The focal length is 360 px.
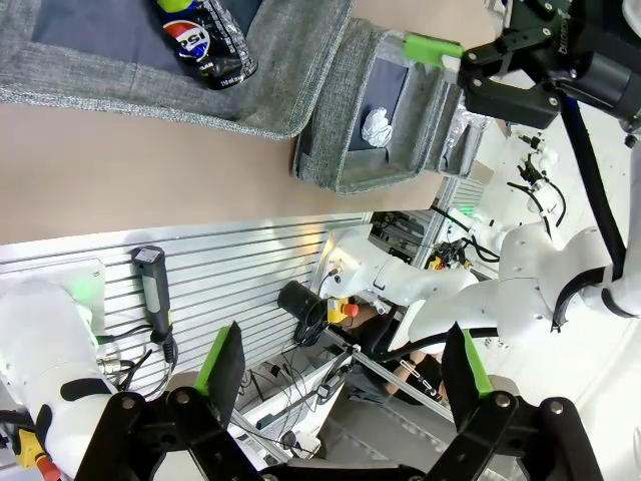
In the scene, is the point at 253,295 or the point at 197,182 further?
the point at 253,295

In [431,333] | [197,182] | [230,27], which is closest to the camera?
[230,27]

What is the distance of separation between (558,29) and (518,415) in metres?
0.24

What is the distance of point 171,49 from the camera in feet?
1.01

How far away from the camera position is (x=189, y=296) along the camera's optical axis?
2.177 ft

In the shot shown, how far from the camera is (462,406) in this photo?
0.10m

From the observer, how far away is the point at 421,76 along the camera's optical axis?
563 mm

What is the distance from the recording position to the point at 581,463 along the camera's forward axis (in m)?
0.06

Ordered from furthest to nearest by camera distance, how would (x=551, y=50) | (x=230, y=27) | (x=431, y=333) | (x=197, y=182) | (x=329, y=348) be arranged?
(x=329, y=348) > (x=431, y=333) > (x=197, y=182) > (x=230, y=27) > (x=551, y=50)

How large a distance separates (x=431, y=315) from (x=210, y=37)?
0.74 meters

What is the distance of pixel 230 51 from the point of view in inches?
12.20

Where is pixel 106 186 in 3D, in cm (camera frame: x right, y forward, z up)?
(-20.5, 31.0, 6.0)

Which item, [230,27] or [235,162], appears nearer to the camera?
[230,27]

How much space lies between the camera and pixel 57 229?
10.83 inches

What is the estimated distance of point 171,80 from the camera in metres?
0.32

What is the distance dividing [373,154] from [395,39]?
257 millimetres

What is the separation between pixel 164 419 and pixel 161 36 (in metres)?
0.34

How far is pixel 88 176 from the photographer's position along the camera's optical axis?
288mm

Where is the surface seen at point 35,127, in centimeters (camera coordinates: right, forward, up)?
(-23.0, 22.2, 9.9)

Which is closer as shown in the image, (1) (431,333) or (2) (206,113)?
(2) (206,113)

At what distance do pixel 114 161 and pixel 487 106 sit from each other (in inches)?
12.77

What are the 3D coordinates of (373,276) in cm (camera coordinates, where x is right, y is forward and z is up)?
(15.3, 98.6, -7.6)

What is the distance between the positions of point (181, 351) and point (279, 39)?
1.994 ft
